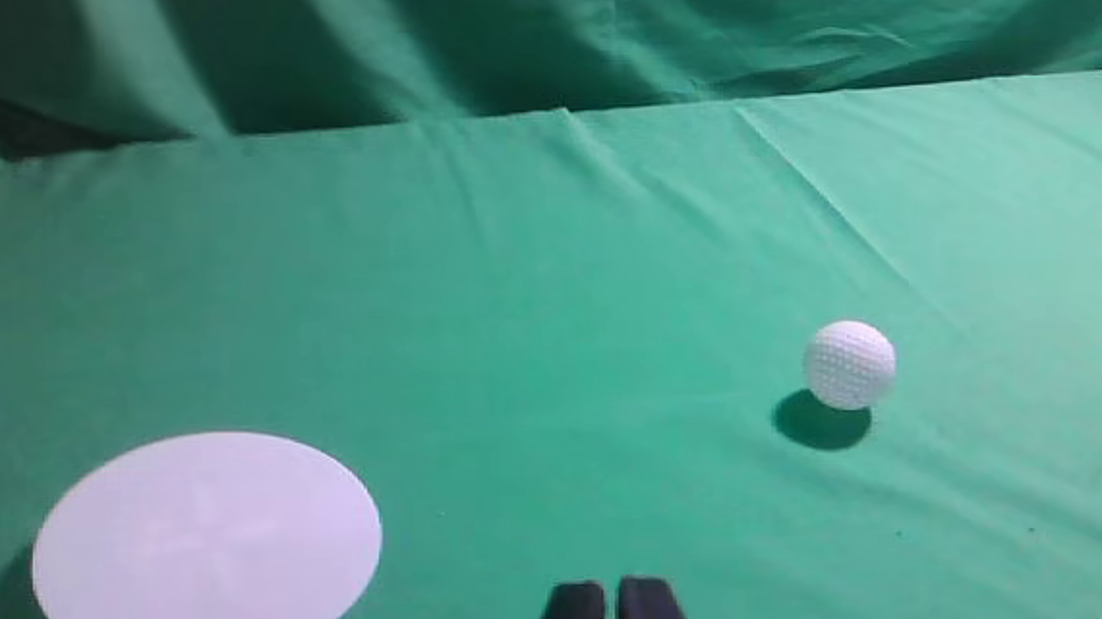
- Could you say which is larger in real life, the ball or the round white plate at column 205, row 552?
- The round white plate.
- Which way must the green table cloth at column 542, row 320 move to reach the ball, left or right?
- Right.
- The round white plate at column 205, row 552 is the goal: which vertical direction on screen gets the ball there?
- Down.
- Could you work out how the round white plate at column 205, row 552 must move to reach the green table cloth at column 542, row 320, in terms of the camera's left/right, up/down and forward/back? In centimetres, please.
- Right by 10.7 cm, up by 9.2 cm and forward by 13.1 cm.
